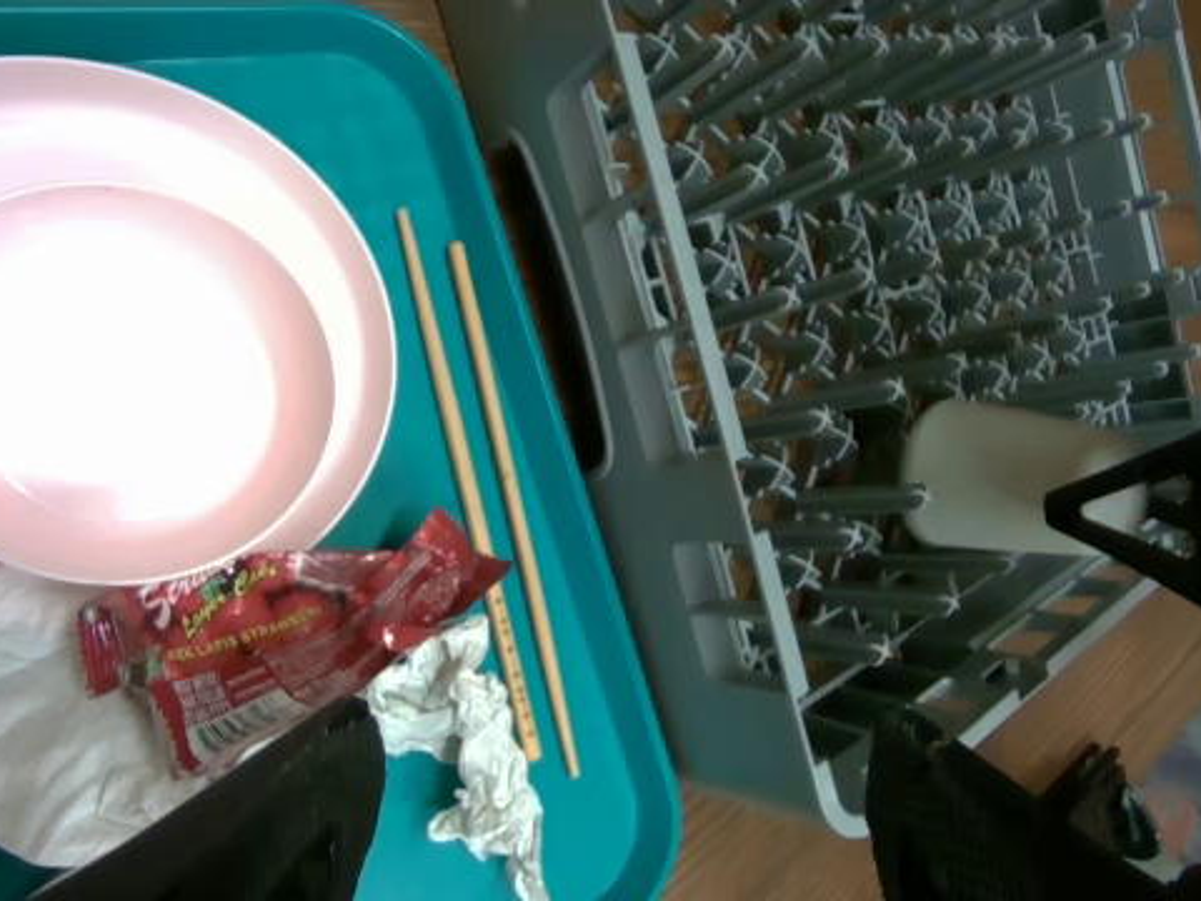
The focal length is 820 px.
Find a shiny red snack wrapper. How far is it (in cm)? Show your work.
Position in the image: (243, 641)
Edges: (127, 690), (480, 595)
Span in pixels = √((480 − 127)² + (690 − 595)²) = 366 px
Real span ≈ 11.3 cm
Distance from the camera = focal length × real span / span in pixels = 820 × 11.3 / 366 = 25.3 cm
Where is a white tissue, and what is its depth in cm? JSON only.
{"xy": [439, 702], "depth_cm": 30.5}
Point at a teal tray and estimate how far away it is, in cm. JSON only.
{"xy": [321, 73], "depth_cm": 32.7}
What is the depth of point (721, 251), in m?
0.413
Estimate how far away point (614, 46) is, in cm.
28.6
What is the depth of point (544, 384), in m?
0.355
